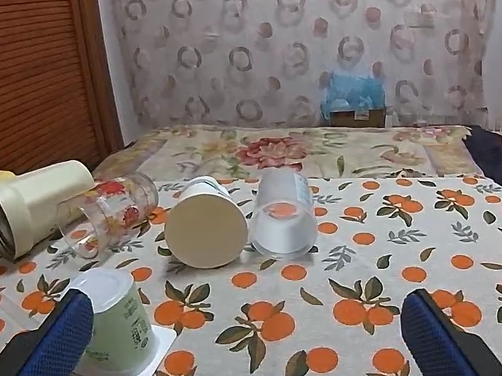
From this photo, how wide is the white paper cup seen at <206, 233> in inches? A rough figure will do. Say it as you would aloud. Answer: three inches
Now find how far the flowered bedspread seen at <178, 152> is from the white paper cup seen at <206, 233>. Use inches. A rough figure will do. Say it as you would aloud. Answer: forty-four inches
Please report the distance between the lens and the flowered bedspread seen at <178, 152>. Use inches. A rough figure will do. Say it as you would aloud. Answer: fifty-five inches
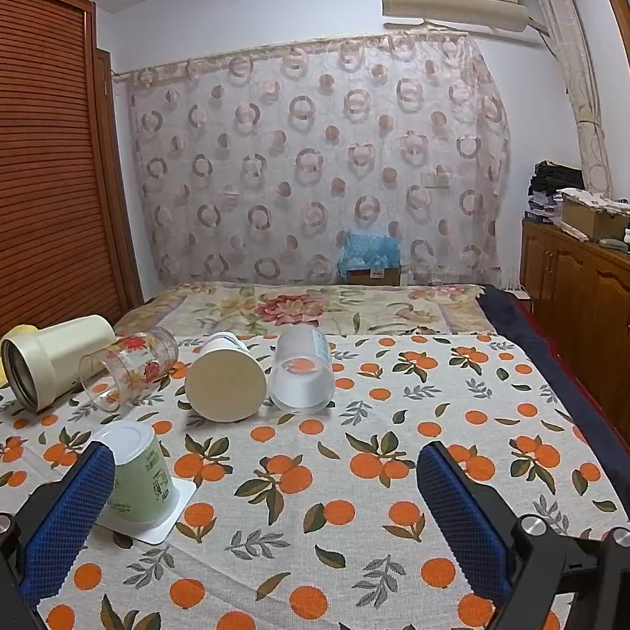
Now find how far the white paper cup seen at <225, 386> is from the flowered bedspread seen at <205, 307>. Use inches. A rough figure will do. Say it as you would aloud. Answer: forty-five inches
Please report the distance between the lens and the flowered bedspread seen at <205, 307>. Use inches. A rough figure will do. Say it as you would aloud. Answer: fifty-six inches
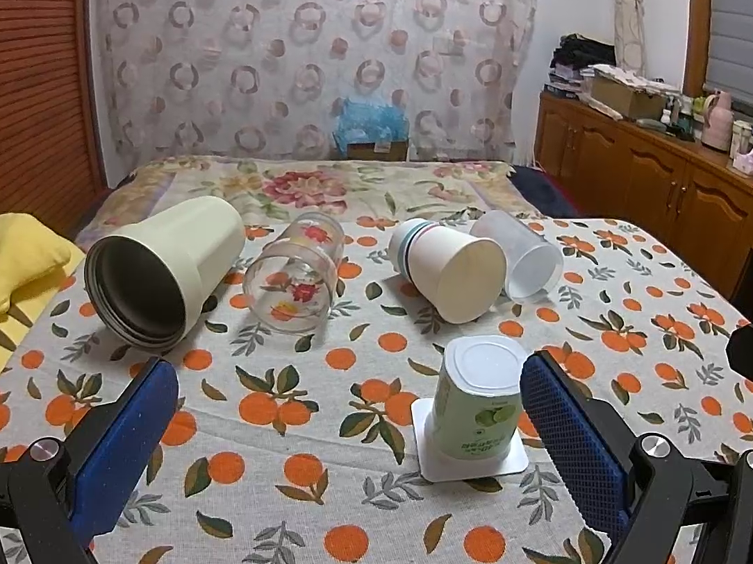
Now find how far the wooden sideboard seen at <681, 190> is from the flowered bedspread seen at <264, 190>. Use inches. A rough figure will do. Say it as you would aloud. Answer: fifty-nine inches
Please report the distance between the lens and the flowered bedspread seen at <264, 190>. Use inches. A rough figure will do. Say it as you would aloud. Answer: fifty-two inches
